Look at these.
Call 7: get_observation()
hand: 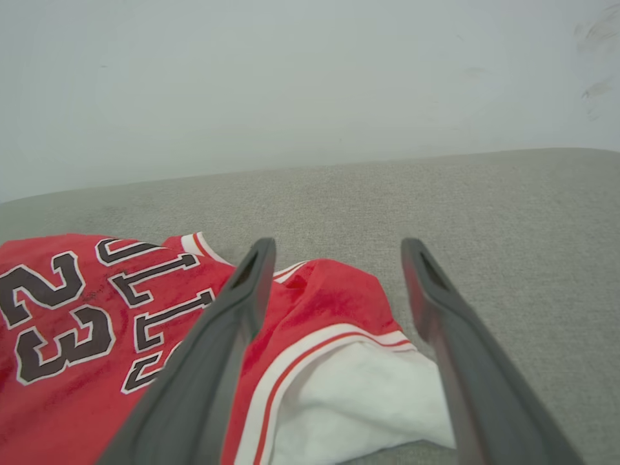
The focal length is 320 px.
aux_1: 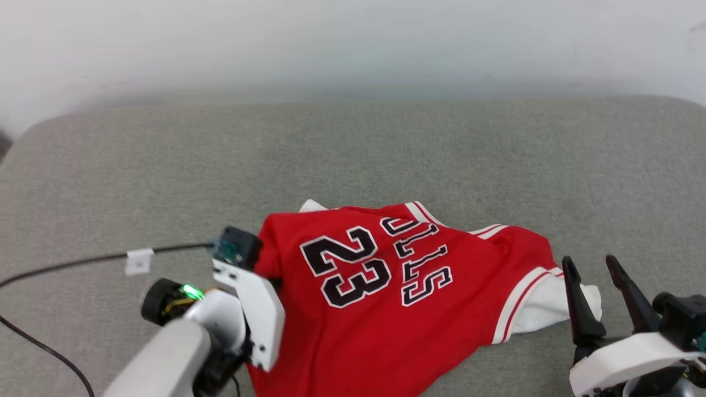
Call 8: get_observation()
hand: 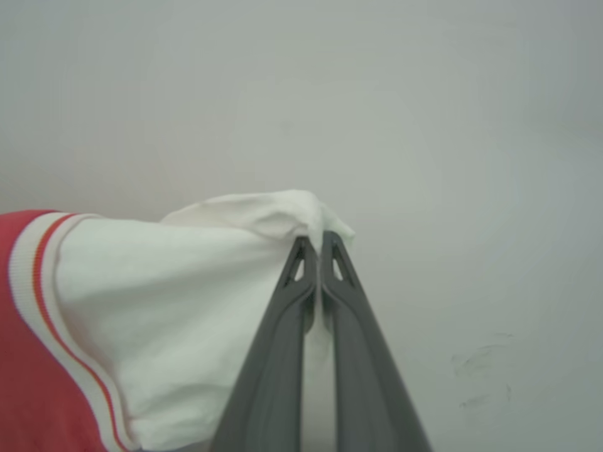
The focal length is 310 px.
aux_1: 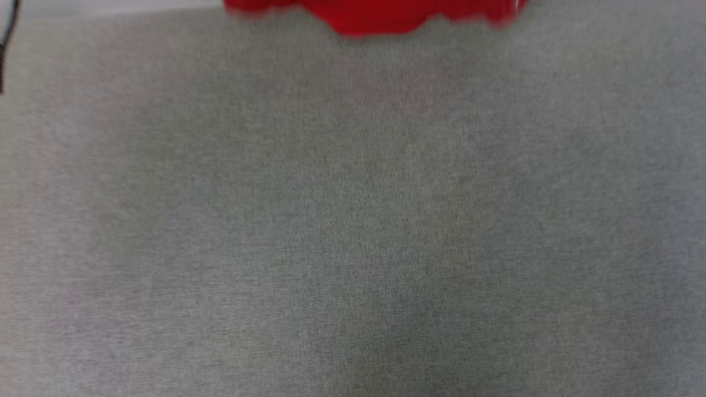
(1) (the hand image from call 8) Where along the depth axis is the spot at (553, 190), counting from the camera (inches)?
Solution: I'd estimate 11.7 in.
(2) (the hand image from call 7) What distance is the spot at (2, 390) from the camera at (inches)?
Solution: The camera is 9.2 in from the spot at (2, 390).
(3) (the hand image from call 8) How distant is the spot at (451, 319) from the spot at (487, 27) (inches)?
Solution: ~11.9 in
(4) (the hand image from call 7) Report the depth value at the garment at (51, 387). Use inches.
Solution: It's roughly 8.9 in from the lens.
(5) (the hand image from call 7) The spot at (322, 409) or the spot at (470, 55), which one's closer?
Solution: Closer: the spot at (322, 409)
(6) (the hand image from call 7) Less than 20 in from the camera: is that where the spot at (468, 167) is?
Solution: yes
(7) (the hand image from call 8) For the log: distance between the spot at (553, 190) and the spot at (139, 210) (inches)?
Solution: Looks like 18.0 in.
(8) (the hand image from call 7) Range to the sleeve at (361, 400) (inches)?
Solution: Approximately 6.2 in.
